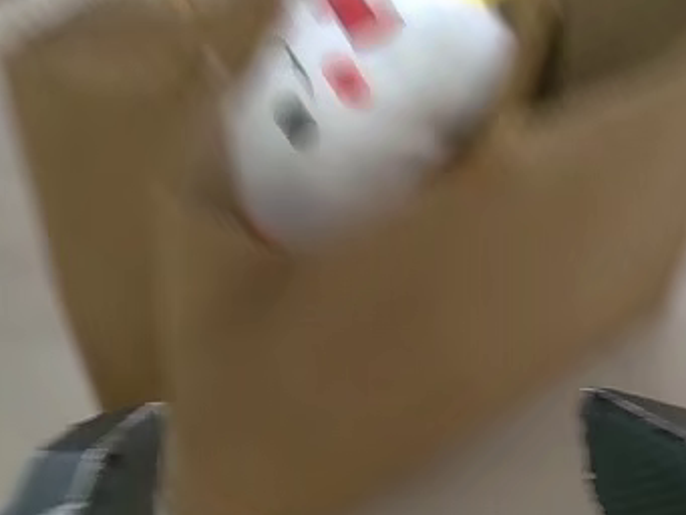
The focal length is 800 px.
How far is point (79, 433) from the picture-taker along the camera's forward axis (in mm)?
83

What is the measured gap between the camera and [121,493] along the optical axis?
78 millimetres

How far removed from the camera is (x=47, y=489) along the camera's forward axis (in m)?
0.070

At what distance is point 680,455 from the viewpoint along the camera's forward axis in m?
0.078

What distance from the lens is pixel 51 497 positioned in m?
0.069
